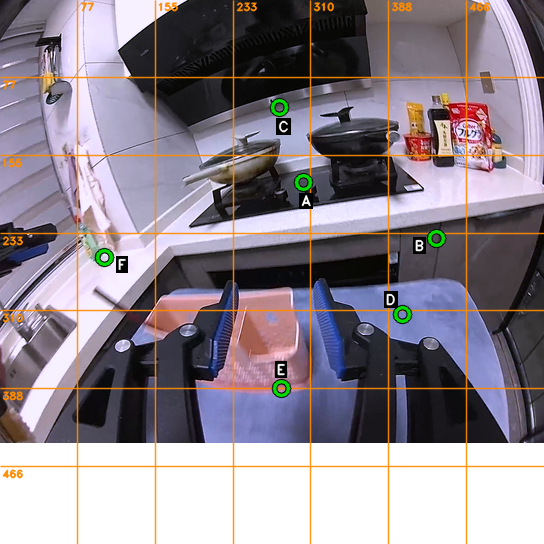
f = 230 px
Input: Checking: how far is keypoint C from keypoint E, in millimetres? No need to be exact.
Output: 1034
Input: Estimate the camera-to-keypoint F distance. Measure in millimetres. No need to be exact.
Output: 779
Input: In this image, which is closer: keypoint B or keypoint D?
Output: keypoint D
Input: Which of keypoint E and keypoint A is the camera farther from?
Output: keypoint A
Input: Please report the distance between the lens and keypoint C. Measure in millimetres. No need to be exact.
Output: 956
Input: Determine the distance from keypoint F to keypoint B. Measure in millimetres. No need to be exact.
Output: 1213
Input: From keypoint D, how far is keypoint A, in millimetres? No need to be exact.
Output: 616
